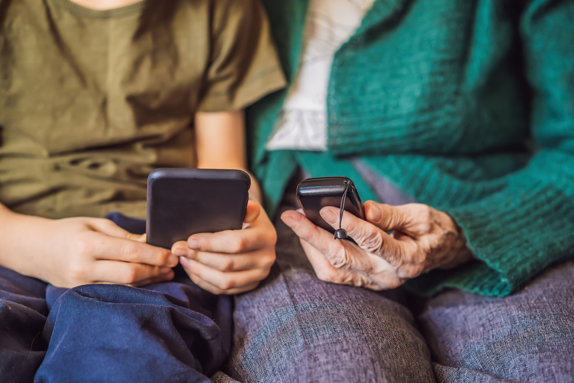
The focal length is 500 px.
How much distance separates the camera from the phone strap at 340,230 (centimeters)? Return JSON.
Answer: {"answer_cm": 37.1}
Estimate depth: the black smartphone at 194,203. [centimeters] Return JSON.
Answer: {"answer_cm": 37.2}
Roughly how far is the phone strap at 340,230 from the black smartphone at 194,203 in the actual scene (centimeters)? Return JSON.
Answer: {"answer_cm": 11.2}
